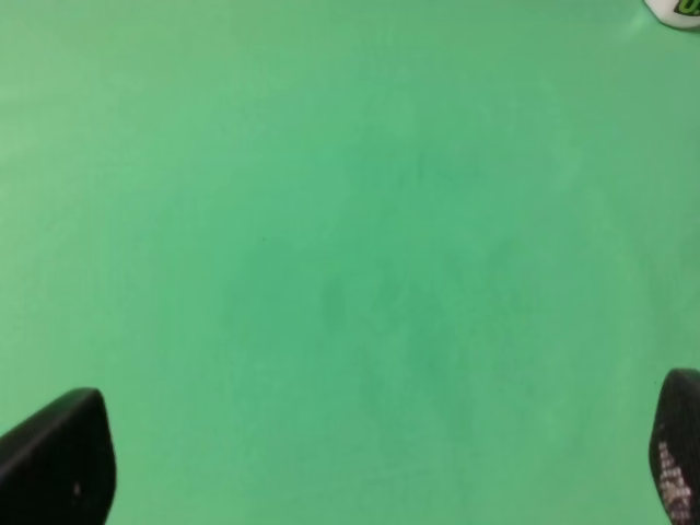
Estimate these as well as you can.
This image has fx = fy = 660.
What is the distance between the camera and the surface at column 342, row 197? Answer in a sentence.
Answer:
From where the picture was taken, the surface at column 342, row 197 is about 413 millimeters away.
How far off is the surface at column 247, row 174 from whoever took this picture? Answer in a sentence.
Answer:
The depth at the surface at column 247, row 174 is 414 millimeters.
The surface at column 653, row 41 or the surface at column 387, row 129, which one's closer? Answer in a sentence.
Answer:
For the surface at column 387, row 129 versus the surface at column 653, row 41, closer to the camera is the surface at column 387, row 129.
